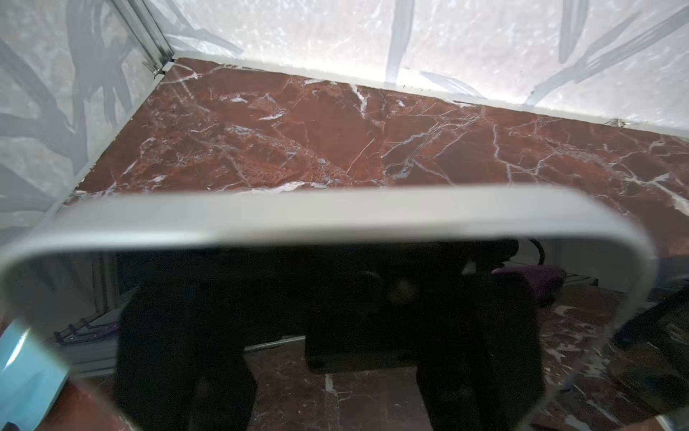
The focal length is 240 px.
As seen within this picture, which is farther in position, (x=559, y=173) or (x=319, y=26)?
(x=319, y=26)

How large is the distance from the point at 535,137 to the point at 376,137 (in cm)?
20.1

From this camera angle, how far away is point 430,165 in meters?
0.288

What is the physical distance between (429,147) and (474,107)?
0.096 meters

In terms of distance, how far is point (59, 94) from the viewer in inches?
12.33

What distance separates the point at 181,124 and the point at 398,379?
0.370m

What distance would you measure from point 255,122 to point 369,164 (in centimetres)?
16.1

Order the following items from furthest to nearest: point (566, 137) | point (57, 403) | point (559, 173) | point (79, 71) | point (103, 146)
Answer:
point (103, 146)
point (79, 71)
point (566, 137)
point (559, 173)
point (57, 403)

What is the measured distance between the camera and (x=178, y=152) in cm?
29.9

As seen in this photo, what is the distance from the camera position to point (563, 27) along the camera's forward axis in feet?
0.909

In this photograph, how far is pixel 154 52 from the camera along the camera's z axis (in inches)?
15.55

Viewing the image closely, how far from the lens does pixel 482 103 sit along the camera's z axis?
1.087 ft

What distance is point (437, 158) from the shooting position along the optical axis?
293 millimetres

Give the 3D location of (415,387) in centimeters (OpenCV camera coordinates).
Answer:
(2.0, 4.5, 6.8)

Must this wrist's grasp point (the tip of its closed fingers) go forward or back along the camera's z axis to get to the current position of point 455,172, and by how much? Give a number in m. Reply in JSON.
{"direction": "forward", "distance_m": 0.190}

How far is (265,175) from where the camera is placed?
0.932 feet

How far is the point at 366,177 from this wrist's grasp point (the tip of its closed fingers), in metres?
0.210

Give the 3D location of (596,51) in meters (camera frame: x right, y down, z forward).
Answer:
(0.302, -0.182, 0.288)

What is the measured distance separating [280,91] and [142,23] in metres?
0.242

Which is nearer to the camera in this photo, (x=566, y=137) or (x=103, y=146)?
(x=566, y=137)

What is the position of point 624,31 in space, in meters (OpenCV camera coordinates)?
(0.313, -0.190, 0.268)

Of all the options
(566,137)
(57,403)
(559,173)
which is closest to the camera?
(57,403)

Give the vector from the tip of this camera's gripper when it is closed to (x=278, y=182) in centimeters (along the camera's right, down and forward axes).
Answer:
(-7.4, -8.5, 18.5)

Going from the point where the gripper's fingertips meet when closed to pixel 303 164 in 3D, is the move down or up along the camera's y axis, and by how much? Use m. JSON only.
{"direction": "up", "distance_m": 0.107}

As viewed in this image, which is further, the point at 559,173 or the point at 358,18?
the point at 358,18

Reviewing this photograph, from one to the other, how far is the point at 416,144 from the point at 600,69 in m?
0.246

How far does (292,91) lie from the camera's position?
34.4 centimetres
